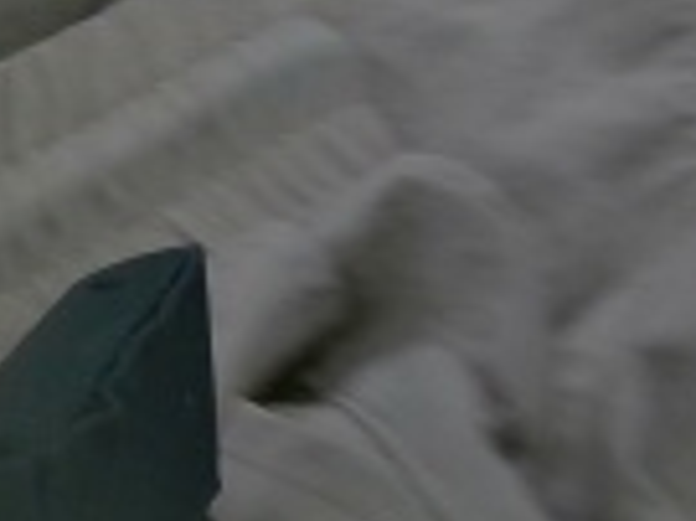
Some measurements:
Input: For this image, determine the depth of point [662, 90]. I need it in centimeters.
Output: 19.0 cm
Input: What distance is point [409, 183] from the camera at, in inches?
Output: 7.1 in
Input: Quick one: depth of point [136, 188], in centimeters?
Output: 19.6 cm
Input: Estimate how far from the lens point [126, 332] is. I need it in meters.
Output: 0.082 m
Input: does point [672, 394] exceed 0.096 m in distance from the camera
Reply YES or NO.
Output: YES
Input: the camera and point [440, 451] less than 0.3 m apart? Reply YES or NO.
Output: YES
